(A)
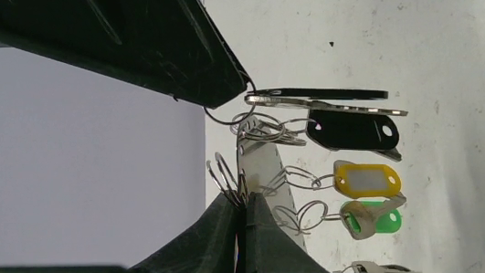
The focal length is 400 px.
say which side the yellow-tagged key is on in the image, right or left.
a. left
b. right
b
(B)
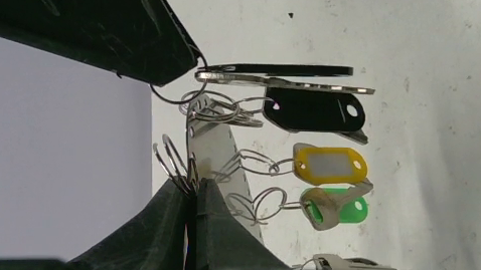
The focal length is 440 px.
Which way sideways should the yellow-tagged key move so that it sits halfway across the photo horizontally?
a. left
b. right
a
